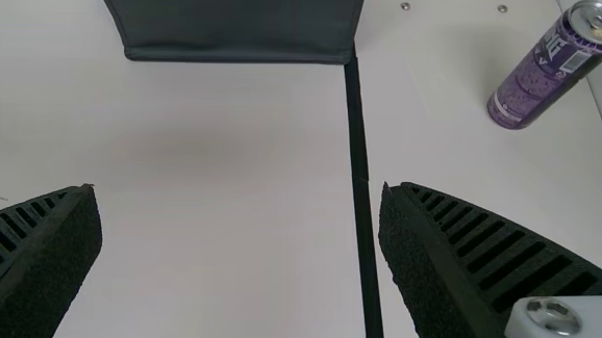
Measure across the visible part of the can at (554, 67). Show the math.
Real size ≈ 5.3 cm
Edge pixels: (533, 48), (574, 84)
Apparent size = √((574 − 533)² + (84 − 48)²) = 55 px
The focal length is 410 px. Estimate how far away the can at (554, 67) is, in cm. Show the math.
Distance from the camera = focal length × real size / apparent size = 410 × 5.3 / 55 = 39.5 cm
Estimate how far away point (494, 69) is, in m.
0.534
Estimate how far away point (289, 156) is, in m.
0.478
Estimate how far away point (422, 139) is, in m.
0.489
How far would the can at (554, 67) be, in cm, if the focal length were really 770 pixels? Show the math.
Distance from the camera = focal length × real size / apparent size = 770 × 5.3 / 55 = 74.2 cm
